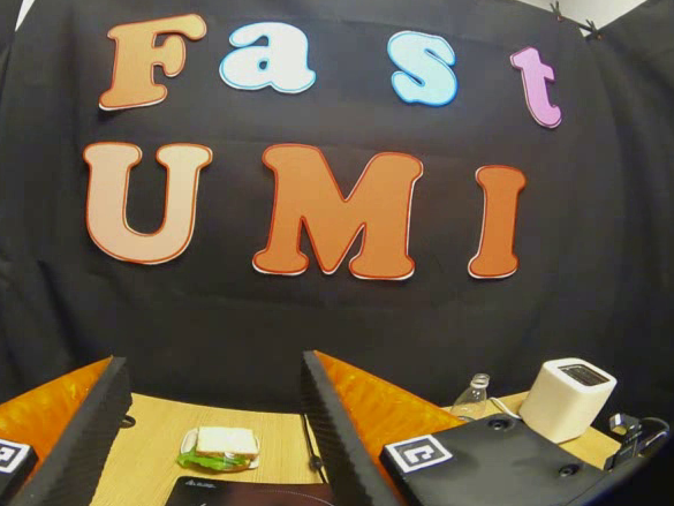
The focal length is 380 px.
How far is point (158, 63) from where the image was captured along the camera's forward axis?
698 millimetres

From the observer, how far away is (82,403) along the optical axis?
92 mm

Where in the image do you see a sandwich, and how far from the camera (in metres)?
[220, 447], 0.540 metres

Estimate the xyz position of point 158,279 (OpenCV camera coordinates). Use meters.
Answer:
(-0.388, 0.077, 0.748)

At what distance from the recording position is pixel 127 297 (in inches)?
29.34

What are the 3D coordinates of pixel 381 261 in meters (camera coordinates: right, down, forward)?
(0.099, 0.022, 0.802)

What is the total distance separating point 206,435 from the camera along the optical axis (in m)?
0.577

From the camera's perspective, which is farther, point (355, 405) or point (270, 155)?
point (270, 155)

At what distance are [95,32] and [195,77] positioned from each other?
376 mm

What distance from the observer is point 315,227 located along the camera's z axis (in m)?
0.773

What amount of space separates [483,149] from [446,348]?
0.526m

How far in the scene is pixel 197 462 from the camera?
1.677 ft

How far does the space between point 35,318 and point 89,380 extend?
2.931 ft

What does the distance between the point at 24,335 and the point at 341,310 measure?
0.800 m

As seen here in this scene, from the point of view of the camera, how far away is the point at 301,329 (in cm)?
80.2

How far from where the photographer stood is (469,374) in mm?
867
